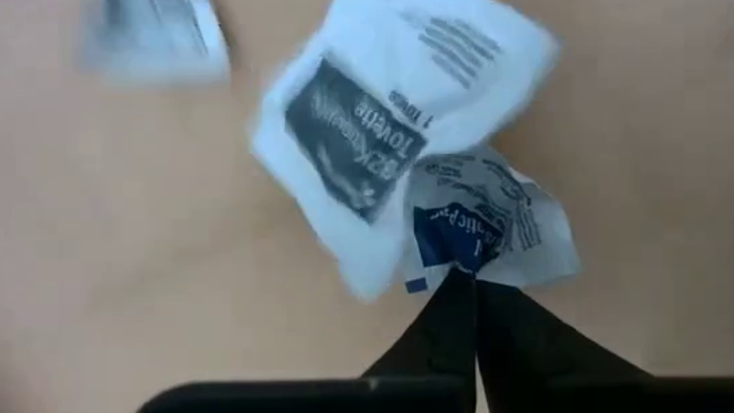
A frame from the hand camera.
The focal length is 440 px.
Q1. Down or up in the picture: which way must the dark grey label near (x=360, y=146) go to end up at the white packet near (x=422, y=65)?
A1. up

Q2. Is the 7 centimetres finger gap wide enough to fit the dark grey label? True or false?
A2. true

